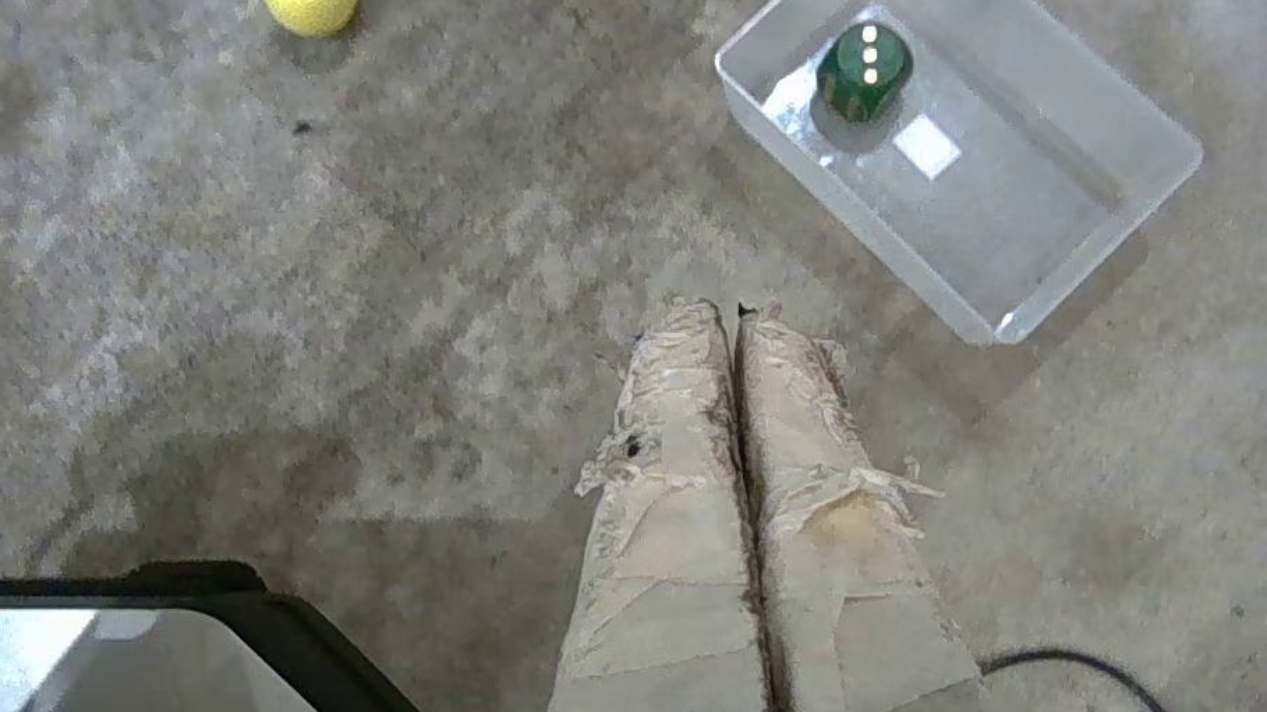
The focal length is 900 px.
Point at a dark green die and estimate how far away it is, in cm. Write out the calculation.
Location: (867, 64)
Edges: (832, 47), (897, 95)
Size in pixels = √((897 - 832)² + (95 - 47)²) = 81 px
Real size ≈ 5.4 cm
Distance from the camera = focal length · real size / size in pixels = 900 · 5.4 / 81 = 60.0 cm
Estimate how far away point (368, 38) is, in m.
0.68
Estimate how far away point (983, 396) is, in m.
0.62
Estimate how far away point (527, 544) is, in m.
0.63
